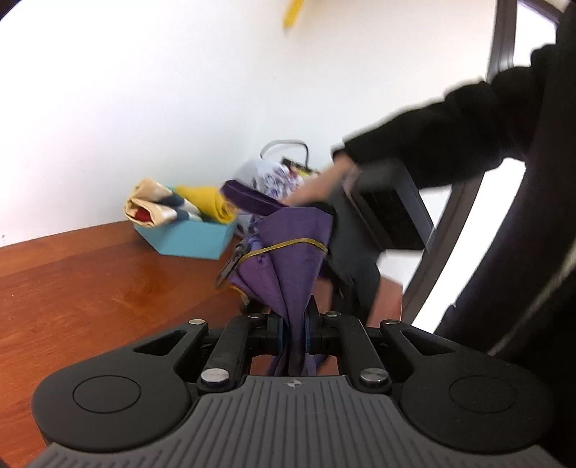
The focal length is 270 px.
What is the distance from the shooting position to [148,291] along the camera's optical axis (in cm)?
39.9

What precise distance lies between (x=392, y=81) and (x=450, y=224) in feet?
1.63

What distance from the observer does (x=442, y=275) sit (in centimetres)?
86.6

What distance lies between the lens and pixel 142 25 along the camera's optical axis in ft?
1.20

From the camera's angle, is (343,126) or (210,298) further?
(343,126)

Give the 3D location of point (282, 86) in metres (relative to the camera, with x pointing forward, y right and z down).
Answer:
(0.815, -0.044, -0.498)

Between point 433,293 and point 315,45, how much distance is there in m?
0.95

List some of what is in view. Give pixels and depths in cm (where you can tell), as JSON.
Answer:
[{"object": "purple shopping bag", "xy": [293, 263], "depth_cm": 11.7}, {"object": "floral bag", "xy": [268, 176], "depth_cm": 61.7}, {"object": "teal box", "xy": [187, 239], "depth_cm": 53.9}, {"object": "wooden table", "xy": [90, 288], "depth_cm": 33.6}, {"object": "yellow rubber band", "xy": [288, 243]}]

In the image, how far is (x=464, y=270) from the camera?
83.1 centimetres

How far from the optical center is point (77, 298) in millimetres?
304

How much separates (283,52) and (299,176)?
0.49m

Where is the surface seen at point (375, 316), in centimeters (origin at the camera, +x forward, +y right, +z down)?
(57.8, 18.0, 18.0)

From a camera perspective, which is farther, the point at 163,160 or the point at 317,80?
the point at 317,80

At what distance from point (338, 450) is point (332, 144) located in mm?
854

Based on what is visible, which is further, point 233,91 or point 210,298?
point 233,91

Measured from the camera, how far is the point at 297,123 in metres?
0.83

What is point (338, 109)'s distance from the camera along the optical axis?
783mm

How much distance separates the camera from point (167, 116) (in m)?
0.57
